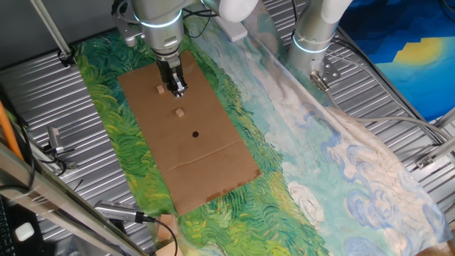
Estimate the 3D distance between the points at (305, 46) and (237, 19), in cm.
48.2
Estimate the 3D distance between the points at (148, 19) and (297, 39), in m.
0.57
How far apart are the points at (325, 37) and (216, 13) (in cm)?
50.8
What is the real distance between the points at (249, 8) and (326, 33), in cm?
44.9
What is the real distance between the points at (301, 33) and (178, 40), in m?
0.47
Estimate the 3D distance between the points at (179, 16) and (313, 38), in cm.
48.9
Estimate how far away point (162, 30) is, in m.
0.69
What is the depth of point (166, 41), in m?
0.73
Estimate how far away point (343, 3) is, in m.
0.91
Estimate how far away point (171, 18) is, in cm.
68.1
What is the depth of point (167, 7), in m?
0.65
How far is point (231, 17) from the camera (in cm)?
63.9
